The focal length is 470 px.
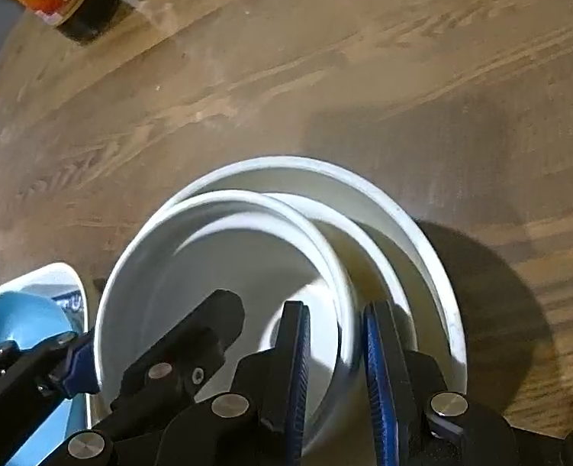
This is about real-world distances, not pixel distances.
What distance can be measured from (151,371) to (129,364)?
0.038m

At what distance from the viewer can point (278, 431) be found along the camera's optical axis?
0.258ft

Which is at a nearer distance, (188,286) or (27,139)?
(188,286)

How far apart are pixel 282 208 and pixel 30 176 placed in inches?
13.38

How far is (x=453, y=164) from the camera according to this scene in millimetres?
187

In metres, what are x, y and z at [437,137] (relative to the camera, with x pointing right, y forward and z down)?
(0.066, 0.194, -0.041)

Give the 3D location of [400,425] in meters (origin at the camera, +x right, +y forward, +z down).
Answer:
(0.019, 0.075, 0.034)

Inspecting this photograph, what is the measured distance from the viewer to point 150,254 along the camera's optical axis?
0.144 metres

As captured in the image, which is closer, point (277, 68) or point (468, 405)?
point (468, 405)

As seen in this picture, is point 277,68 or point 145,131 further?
point 145,131

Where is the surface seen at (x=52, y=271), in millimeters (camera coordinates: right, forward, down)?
(-143, 261, 26)

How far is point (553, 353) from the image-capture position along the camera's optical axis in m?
0.146

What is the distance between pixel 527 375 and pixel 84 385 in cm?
15.1

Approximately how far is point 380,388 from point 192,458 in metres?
0.039

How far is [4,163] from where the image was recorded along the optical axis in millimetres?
420

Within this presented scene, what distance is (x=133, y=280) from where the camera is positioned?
0.144 m

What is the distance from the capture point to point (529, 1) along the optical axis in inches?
7.43

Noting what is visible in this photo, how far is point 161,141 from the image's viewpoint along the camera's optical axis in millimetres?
287

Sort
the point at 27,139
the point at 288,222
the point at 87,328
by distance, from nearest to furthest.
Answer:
the point at 288,222 < the point at 87,328 < the point at 27,139

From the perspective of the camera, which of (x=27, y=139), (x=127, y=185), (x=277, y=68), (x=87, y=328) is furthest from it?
(x=27, y=139)

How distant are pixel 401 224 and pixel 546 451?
0.075 m

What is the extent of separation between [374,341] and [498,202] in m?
0.100

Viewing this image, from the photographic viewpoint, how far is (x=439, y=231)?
0.598 ft
